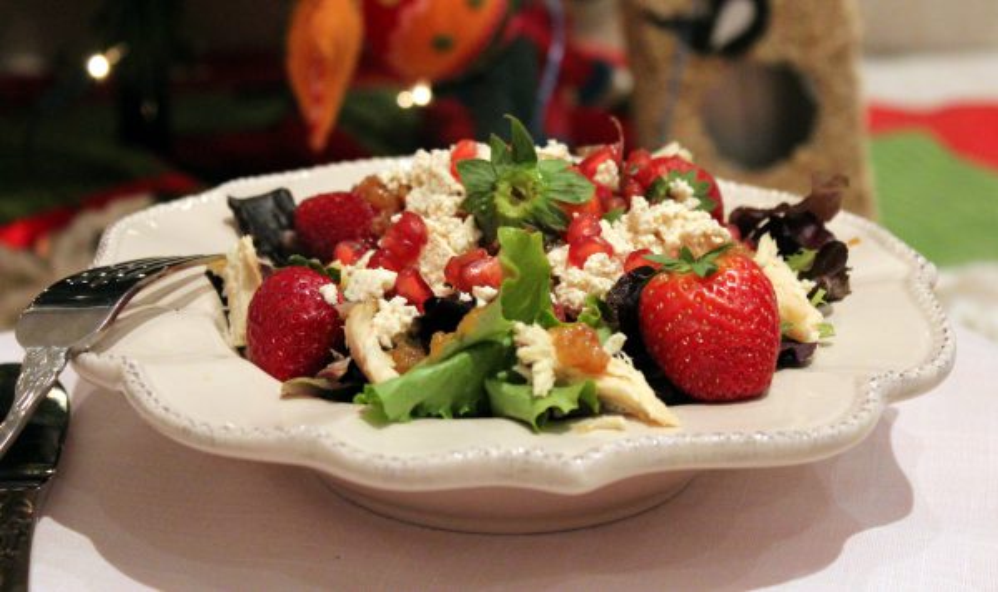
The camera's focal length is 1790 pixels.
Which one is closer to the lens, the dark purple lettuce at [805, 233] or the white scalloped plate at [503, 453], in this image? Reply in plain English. The white scalloped plate is nearer.
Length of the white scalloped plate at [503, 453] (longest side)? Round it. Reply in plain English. About 9 in.
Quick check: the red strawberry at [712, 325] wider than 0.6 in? yes
